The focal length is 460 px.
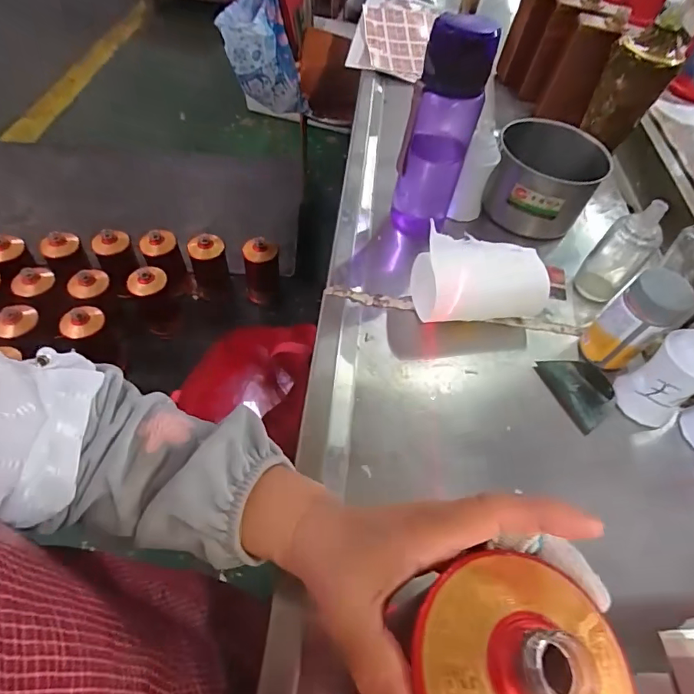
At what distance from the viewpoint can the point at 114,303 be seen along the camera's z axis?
116.7cm

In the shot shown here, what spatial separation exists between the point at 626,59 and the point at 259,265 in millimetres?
809

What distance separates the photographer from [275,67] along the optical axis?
1.121 meters

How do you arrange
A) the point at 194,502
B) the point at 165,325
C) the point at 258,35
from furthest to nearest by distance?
the point at 165,325, the point at 258,35, the point at 194,502

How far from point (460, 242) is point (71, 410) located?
402 mm

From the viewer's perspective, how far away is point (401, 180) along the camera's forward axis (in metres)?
0.542

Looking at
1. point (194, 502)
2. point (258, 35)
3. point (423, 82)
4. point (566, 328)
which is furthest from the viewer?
point (258, 35)

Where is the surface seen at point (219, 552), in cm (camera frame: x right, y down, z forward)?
(-7.7, 12.4, 27.7)

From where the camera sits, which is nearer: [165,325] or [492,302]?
[492,302]

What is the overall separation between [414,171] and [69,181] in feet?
5.422

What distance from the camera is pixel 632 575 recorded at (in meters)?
0.458

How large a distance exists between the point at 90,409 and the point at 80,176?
1.768 m

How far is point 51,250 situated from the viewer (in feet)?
3.543

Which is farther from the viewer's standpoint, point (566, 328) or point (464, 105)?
point (566, 328)

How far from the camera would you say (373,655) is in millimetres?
190

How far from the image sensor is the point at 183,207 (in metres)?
1.701

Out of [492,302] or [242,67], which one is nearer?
[492,302]

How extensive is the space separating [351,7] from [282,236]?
124.8 centimetres

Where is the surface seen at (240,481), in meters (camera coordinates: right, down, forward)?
(-0.064, 0.081, 0.276)

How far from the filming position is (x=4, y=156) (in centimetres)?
167.2

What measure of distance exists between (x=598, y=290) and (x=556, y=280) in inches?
1.86

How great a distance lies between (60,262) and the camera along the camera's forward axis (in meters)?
1.105

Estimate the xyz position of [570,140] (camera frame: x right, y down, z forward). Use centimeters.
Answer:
(28.4, -26.4, 58.5)
